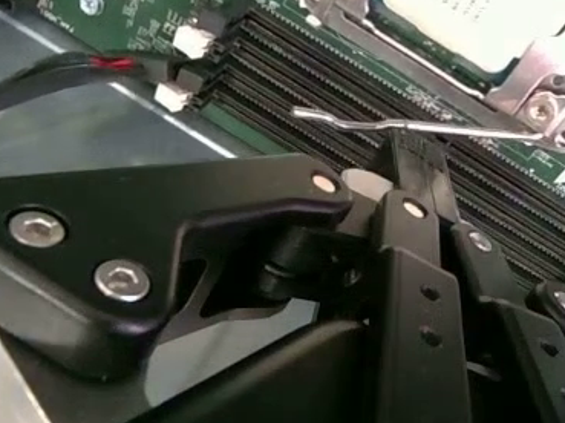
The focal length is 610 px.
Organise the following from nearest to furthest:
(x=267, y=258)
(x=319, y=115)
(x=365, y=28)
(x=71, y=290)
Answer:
(x=71, y=290) < (x=267, y=258) < (x=365, y=28) < (x=319, y=115)

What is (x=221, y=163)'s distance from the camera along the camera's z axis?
10.7cm

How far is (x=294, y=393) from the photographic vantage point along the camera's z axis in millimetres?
74

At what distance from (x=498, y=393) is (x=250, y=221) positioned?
47mm

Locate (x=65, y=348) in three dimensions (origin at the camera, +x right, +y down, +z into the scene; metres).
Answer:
(-0.024, 0.016, 0.072)

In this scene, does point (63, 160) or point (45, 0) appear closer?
point (63, 160)

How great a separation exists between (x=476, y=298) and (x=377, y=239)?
20mm

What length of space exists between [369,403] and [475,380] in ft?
0.089

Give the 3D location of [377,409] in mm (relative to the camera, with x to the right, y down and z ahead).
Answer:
(11, 22, 68)

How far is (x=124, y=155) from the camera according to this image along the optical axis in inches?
7.42

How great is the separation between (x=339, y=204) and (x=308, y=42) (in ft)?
0.264

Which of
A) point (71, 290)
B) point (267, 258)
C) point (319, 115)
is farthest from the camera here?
point (319, 115)

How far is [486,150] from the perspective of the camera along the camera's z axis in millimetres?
177

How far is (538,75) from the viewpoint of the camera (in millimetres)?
154

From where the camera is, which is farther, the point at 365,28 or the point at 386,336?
the point at 365,28

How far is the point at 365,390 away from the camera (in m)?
0.074

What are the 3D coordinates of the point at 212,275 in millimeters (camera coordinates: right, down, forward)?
(-11, 10, 102)

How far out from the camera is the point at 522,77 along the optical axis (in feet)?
0.510

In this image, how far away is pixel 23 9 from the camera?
20.8cm

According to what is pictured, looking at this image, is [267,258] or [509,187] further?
[509,187]

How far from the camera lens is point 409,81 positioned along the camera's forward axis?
173 millimetres

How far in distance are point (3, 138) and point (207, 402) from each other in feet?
0.434

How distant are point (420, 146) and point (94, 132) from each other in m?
0.100
